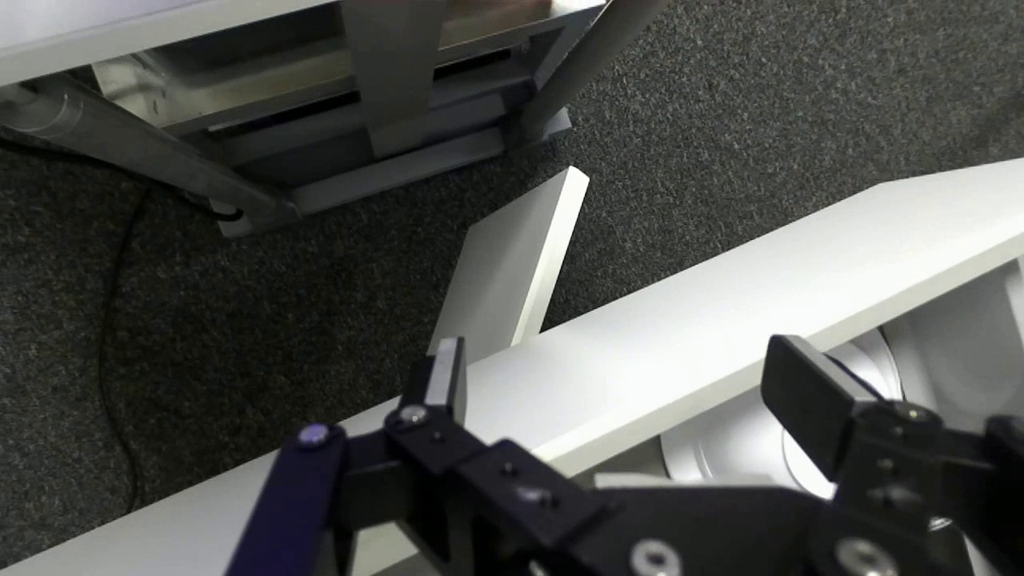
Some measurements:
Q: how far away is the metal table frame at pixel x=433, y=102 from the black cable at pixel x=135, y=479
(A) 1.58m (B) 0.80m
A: B
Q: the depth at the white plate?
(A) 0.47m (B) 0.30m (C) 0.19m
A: B
